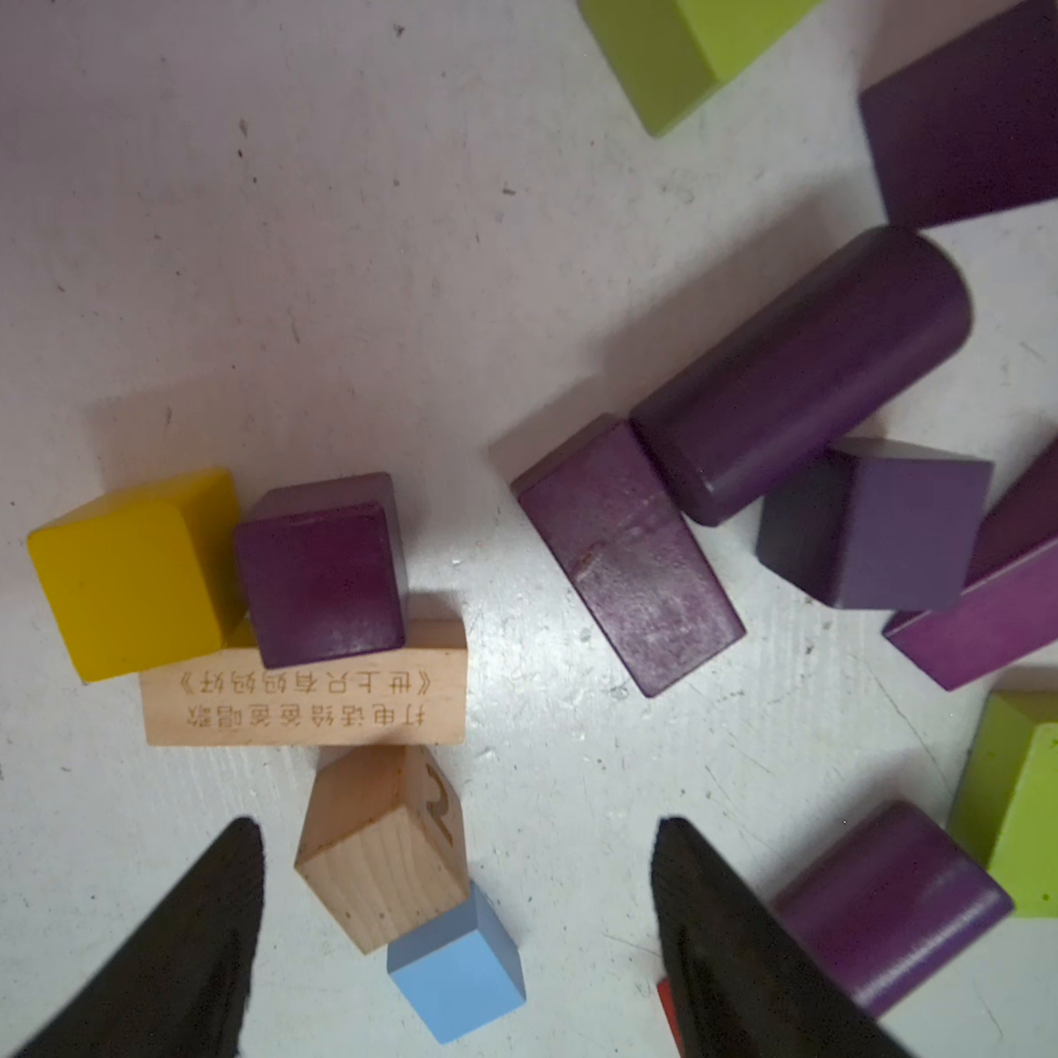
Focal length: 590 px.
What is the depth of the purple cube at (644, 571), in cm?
13.4
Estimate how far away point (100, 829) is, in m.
0.158
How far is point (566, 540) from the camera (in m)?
0.130
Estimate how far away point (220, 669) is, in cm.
13.3
